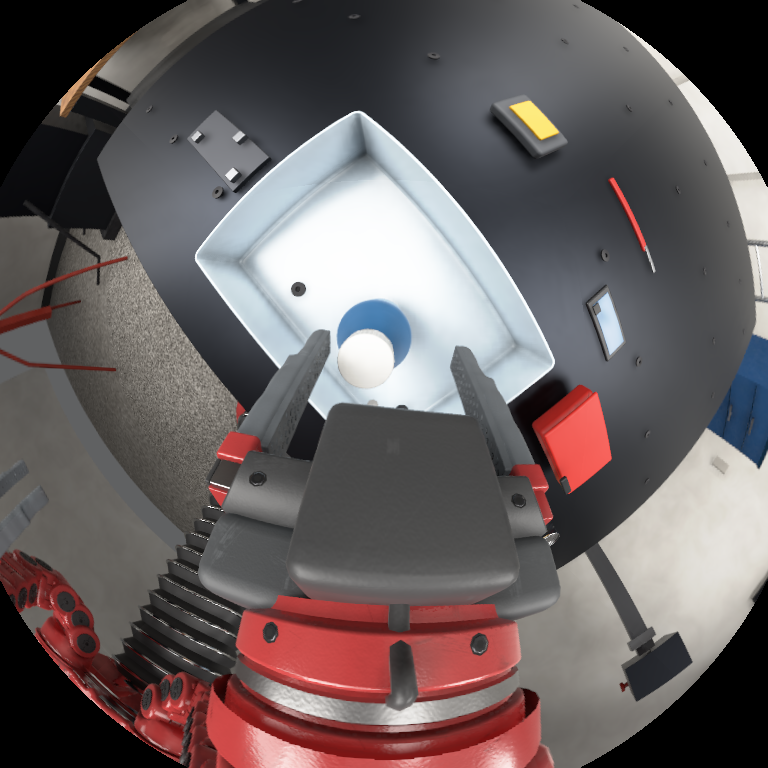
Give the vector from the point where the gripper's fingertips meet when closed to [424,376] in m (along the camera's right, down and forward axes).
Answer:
(0.055, 0.012, 0.217)

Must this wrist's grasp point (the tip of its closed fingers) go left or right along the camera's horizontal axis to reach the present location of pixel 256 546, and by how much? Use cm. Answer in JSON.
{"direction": "left", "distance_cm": 3.1}

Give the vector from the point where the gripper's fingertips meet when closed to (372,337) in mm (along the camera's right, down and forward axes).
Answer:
(-12, -3, -21)

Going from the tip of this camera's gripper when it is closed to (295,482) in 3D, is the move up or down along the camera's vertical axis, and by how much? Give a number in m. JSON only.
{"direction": "down", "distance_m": 0.047}

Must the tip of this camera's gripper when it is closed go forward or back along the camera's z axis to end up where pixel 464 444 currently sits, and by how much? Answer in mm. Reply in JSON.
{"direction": "back", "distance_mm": 123}

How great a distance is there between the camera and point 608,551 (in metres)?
1.516

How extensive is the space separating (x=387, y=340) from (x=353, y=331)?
4.0cm

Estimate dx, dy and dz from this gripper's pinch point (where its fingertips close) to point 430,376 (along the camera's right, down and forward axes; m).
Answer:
(0.064, 0.012, 0.216)

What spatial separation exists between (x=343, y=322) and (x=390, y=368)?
87 mm

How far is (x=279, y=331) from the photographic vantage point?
12.56 inches

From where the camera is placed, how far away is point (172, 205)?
0.932ft

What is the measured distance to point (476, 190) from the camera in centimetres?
29.0

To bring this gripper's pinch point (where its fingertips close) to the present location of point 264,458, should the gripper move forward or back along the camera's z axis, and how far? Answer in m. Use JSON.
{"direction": "back", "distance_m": 0.105}

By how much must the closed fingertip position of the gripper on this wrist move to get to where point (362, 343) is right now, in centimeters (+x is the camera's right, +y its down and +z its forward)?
(-1.8, 0.0, -2.0)

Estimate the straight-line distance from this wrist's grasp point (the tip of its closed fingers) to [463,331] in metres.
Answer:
0.228

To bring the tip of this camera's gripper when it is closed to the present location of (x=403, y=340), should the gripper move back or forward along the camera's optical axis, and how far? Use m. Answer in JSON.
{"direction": "forward", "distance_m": 0.044}

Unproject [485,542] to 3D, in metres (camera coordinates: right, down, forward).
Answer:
(0.014, 0.021, 0.029)

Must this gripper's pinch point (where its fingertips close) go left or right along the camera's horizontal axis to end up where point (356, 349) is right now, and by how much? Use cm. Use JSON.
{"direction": "left", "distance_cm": 2.1}

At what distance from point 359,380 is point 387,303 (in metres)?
0.097

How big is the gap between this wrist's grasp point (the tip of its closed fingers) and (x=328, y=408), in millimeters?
167
